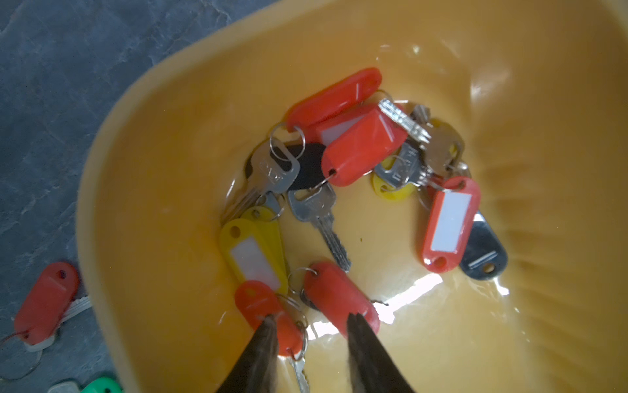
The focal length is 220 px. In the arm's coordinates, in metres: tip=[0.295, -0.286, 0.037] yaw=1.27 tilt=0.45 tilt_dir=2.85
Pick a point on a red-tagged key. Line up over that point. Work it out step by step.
Red-tagged key: at (332, 291)
Spot straight below the gripper: (312, 298)
Gap right in the picture: about 0.010 m
Gap up in the picture: about 0.004 m
Picture right, in the arm's axes = (cos(yaw), sin(yaw)) = (cos(1.27), sin(1.27)) = (0.296, 0.955)
Picture up, in the arm's axes = (-sin(yaw), cos(yaw)) = (-0.955, 0.296)
Move = gap right * picture right + gap up * picture up = 0.010 * (0.296, 0.955) + 0.004 * (-0.955, 0.296) = (-0.001, 0.011) m
Goal = tip + move = (0.295, -0.286) + (-0.001, 0.011) = (0.294, -0.275) m
Distance to move = sqrt((-0.001)^2 + 0.011^2) = 0.011 m
Already lined up (within 0.02 m)? 0.011 < 0.02, so yes
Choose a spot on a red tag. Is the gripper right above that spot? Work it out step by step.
Red tag: at (258, 303)
Spot straight below the gripper: (312, 298)
Gap right in the picture: about -0.028 m
Gap up in the picture: about -0.001 m
Picture right, in the arm's axes = (cos(yaw), sin(yaw)) = (cos(1.27), sin(1.27)) = (0.296, 0.955)
Picture up, in the arm's axes = (-sin(yaw), cos(yaw)) = (-0.955, 0.296)
Move = gap right * picture right + gap up * picture up = -0.028 * (0.296, 0.955) + (-0.001) * (-0.955, 0.296) = (-0.007, -0.027) m
Goal = tip + move = (0.295, -0.286) + (-0.007, -0.027) = (0.288, -0.313) m
Distance to move = sqrt((-0.007)^2 + (-0.027)^2) = 0.028 m
Lined up (within 0.02 m)? 0.028 >= 0.02, so no
